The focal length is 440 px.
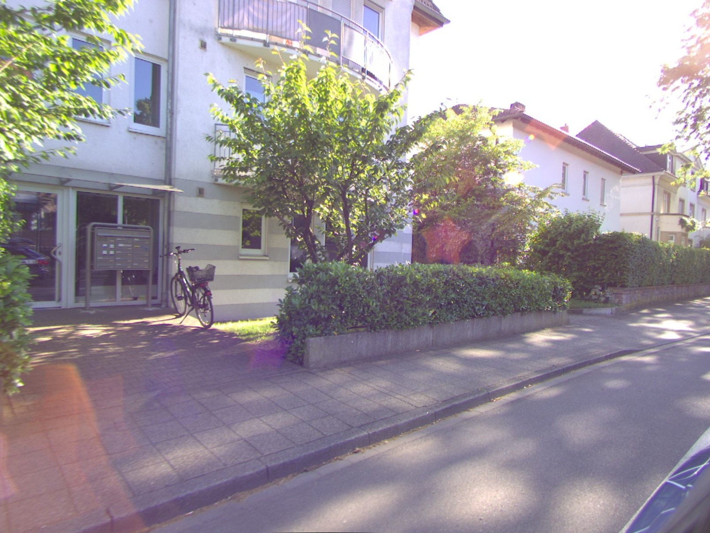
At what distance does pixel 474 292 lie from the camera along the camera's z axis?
301 inches

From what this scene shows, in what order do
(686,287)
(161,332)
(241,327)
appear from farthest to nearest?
(686,287) > (241,327) > (161,332)

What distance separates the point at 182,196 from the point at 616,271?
1261cm

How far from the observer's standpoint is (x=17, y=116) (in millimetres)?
3498

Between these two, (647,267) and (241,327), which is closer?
(241,327)

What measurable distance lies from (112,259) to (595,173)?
25076 millimetres

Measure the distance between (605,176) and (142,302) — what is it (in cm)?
2607

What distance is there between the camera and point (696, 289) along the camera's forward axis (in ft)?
65.6

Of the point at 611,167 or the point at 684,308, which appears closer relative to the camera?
the point at 684,308

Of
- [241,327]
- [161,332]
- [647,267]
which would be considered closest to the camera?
[161,332]

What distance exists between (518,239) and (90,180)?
13.5 meters

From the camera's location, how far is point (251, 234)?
38.4 ft

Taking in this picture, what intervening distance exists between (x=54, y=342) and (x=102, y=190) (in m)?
3.55

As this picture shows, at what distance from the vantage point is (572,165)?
903 inches

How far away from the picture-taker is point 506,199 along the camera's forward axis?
16.5 m

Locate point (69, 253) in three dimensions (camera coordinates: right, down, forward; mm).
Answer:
(-5857, -255, 8681)

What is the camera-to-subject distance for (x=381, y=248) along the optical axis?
1231 cm

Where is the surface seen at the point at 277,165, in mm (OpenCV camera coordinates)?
(-1070, -1341, 5986)

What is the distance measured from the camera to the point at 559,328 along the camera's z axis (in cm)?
954

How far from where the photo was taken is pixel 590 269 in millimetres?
14445

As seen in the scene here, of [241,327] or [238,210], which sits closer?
[241,327]

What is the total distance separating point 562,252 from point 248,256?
10.5 metres

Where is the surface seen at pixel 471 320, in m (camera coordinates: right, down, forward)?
(1.98, 0.90, 7.75)
